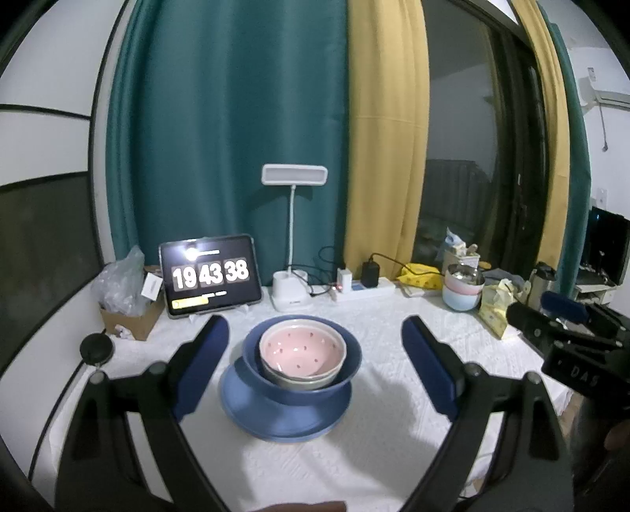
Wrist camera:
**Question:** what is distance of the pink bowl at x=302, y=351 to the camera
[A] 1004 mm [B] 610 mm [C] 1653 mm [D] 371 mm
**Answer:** D

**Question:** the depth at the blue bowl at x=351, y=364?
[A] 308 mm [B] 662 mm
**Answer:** A

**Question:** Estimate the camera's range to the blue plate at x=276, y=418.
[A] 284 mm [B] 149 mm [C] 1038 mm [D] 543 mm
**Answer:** A

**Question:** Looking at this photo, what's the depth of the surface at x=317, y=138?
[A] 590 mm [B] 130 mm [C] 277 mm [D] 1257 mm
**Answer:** A

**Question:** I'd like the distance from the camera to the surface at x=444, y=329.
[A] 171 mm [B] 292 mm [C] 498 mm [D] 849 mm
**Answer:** C

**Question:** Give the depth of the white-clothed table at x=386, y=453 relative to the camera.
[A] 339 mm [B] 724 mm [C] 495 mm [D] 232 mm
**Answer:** D

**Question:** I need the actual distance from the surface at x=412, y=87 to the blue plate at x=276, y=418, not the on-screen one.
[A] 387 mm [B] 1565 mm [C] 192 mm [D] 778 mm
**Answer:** D

